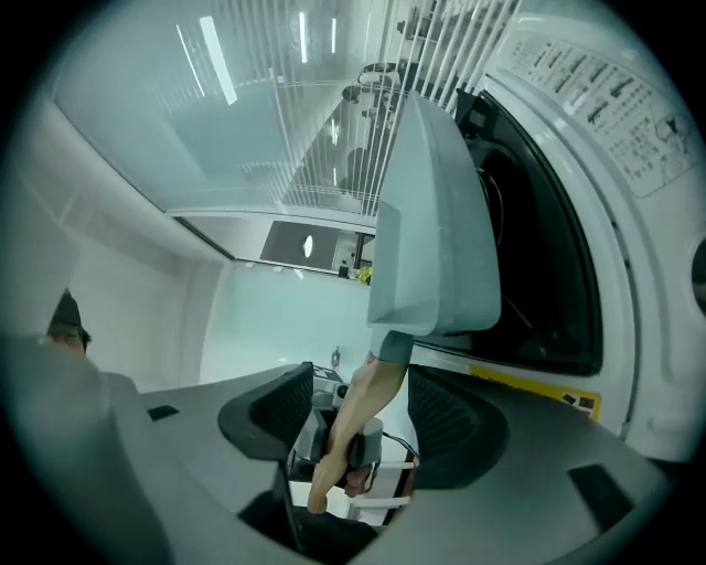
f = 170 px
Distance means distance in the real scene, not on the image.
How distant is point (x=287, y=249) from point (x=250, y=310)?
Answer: ~96 centimetres
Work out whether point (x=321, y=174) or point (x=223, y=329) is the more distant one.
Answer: point (x=223, y=329)
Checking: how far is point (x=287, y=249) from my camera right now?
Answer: ~216 centimetres
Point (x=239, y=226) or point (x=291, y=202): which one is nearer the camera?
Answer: point (x=291, y=202)
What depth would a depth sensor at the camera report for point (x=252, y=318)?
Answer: ~158 centimetres
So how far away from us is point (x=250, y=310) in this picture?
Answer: ~159 centimetres
